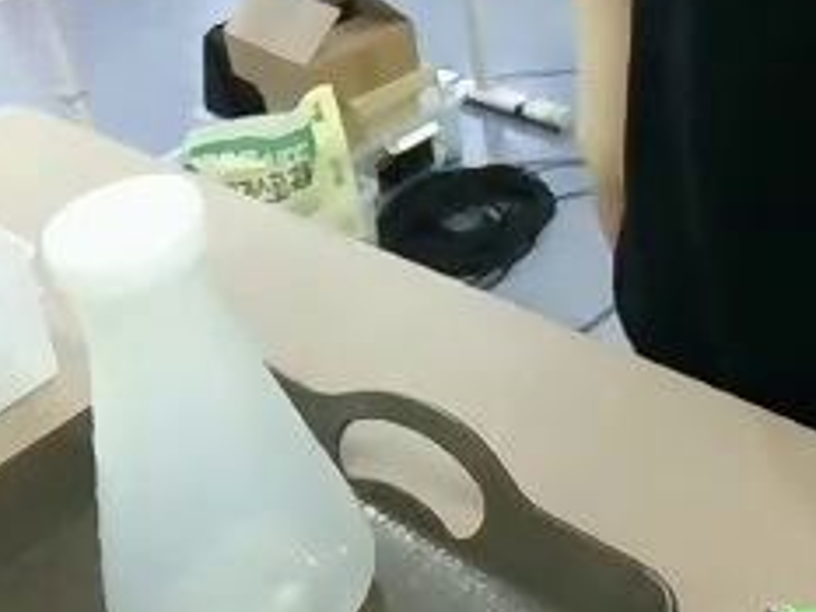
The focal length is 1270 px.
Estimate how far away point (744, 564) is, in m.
0.451
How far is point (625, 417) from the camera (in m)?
0.528
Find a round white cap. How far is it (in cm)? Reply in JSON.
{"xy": [131, 236], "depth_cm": 36.6}
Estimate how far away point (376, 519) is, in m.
0.502
